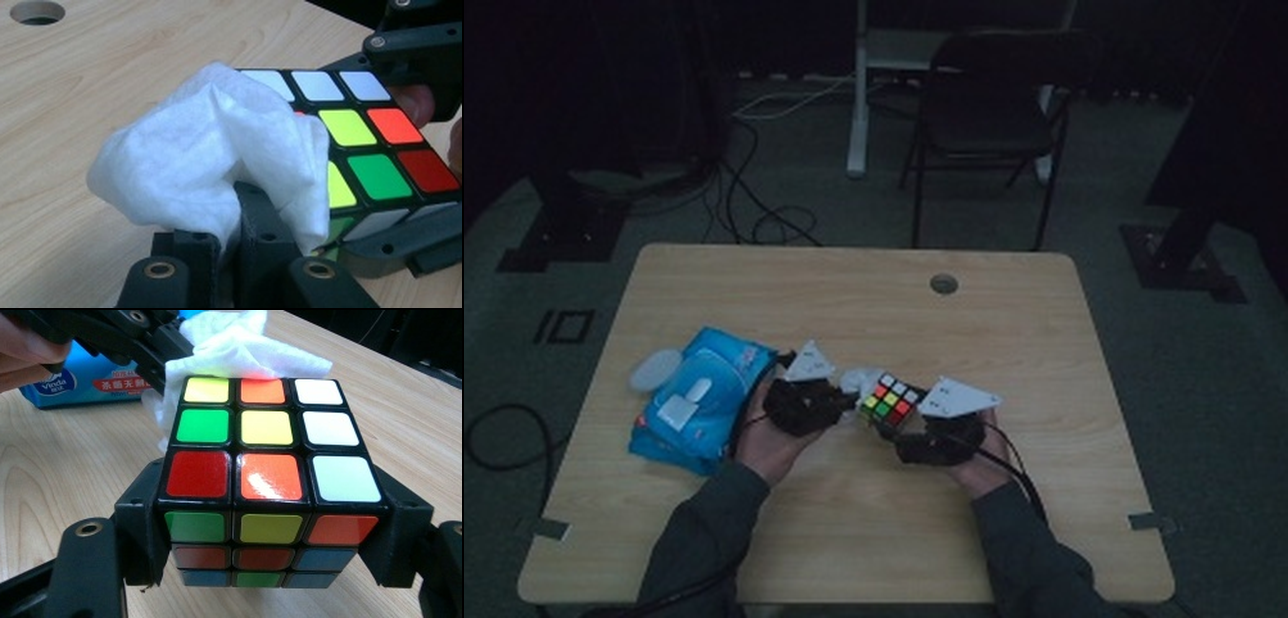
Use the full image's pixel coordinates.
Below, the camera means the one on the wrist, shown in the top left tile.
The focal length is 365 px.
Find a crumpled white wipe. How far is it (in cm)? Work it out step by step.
Location: (215, 167)
Edges: (134, 122), (329, 216)
Size in the image = √((329 − 134)² + (216 − 122)²) = 216 px
Physical size ≈ 5.5 cm
Distance from the camera = focal length × physical size / size in the image = 365 × 5.5 / 216 = 9.3 cm
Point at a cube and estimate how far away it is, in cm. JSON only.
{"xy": [373, 143], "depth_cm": 13.4}
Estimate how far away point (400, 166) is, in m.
0.129
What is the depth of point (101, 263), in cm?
19.4
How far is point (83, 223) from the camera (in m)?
0.208
